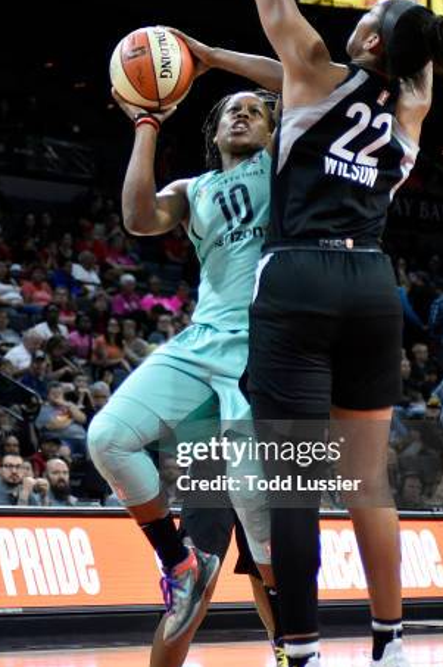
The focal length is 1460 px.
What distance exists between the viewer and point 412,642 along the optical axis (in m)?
10.4

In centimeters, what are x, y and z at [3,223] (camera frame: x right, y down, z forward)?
(-277, -140, 1854)

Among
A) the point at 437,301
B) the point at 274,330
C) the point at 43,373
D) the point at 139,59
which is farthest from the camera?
the point at 437,301

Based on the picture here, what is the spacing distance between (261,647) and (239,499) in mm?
5244

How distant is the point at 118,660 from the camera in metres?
9.02

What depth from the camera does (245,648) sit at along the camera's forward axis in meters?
9.94

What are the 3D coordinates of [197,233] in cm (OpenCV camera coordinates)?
(-9, -37, 540)

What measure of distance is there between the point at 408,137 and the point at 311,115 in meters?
0.38

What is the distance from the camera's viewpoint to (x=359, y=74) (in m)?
4.25

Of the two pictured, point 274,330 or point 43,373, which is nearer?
point 274,330

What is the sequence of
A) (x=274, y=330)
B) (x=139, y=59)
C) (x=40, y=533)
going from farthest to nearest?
1. (x=40, y=533)
2. (x=139, y=59)
3. (x=274, y=330)

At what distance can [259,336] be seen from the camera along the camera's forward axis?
420 cm

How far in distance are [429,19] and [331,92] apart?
15.1 inches

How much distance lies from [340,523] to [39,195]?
11.3 metres

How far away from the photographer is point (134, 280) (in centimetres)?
1769

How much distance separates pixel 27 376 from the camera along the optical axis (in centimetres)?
1413

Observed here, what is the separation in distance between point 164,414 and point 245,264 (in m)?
0.63

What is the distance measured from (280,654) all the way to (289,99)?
227cm

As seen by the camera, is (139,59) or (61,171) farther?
(61,171)

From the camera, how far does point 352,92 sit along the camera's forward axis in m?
4.21

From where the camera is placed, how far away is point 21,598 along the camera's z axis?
10048 millimetres

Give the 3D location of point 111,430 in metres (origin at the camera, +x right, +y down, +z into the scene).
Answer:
(-0.38, 0.33, 5.00)

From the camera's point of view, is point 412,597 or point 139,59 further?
point 412,597
